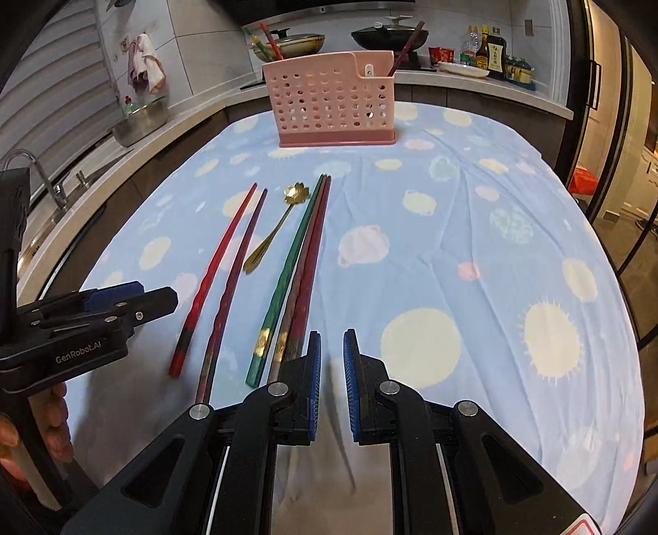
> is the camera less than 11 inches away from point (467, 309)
yes
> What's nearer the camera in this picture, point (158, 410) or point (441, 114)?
point (158, 410)
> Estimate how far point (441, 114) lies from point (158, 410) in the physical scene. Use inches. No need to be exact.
24
